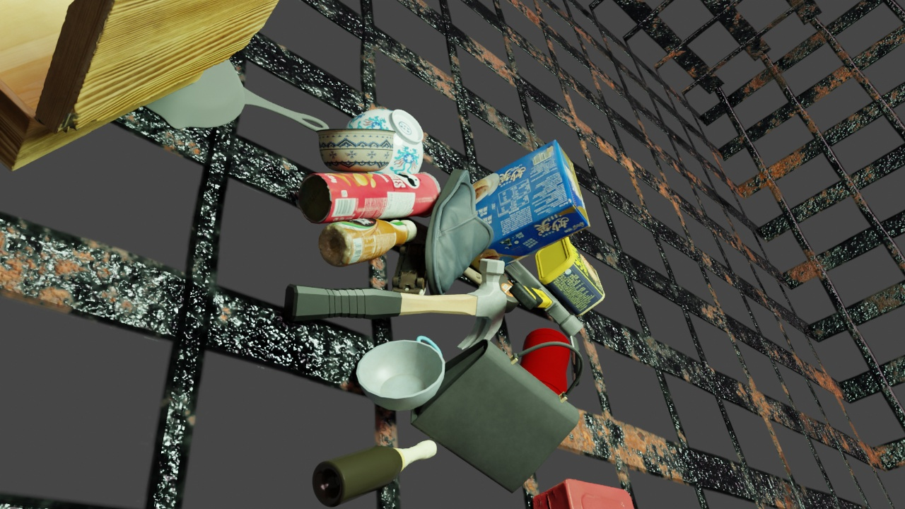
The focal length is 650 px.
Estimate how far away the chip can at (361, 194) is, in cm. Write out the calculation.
Edges: (298, 197), (437, 197)
Actual size parallel to the image plane ≈ 20.4 cm
Size in pixels = 437 - 298 = 139 px
Depth = focal length · actual size / size in pixels = 650 · 20.4 / 139 = 95.4 cm
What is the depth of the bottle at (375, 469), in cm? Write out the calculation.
Edges: (313, 489), (437, 448)
Actual size parallel to the image plane ≈ 14.6 cm
Size in pixels = √((437 - 313)² + (489 - 448)²) = 131 px
Depth = focal length · actual size / size in pixels = 650 · 14.6 / 131 = 72.4 cm
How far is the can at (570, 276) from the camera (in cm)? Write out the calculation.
Edges: (544, 247), (594, 307)
Actual size parallel to the image plane ≈ 14.7 cm
Size in pixels = √((594 - 544)² + (307 - 247)²) = 78 px
Depth = focal length · actual size / size in pixels = 650 · 14.7 / 78 = 122.5 cm
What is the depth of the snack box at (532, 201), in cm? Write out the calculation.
Edges: (478, 257), (585, 205)
Actual size parallel to the image plane ≈ 20.0 cm
Size in pixels = √((585 - 478)² + (257 - 205)²) = 119 px
Depth = focal length · actual size / size in pixels = 650 · 20.0 / 119 = 109.2 cm
